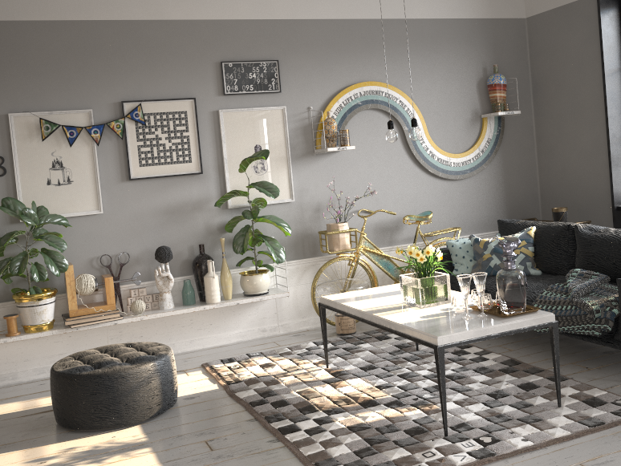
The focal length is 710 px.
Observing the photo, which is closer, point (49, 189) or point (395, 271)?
point (49, 189)

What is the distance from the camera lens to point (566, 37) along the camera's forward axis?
635 cm

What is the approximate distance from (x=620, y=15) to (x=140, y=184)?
4280 mm

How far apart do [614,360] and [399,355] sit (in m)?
1.36

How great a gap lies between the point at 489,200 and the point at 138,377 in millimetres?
3958

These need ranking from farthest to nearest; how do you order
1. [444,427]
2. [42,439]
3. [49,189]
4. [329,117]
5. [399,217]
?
[399,217] → [329,117] → [49,189] → [42,439] → [444,427]

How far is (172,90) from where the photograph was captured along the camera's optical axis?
5.56 m

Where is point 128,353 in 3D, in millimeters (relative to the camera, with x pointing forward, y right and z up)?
(4344, -1099, -725)

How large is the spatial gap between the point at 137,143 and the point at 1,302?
1518 millimetres

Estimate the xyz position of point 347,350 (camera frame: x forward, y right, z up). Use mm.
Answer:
(5209, 271, -848)

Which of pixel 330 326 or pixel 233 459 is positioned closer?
pixel 233 459

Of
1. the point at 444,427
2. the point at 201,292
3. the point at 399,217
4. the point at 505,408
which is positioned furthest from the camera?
the point at 399,217

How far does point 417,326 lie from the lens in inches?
145

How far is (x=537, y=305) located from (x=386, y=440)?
5.37ft

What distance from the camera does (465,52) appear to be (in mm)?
6572

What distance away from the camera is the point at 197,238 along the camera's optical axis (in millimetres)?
5702

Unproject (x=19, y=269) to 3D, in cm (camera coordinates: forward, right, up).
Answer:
(481, -196, -25)

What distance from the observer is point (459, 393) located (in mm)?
4074

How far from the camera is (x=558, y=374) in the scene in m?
3.70

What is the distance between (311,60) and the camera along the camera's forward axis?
5.99 m

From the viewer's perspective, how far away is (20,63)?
5.13m

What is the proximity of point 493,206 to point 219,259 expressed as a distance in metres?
2.73

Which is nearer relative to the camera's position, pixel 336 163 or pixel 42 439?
pixel 42 439
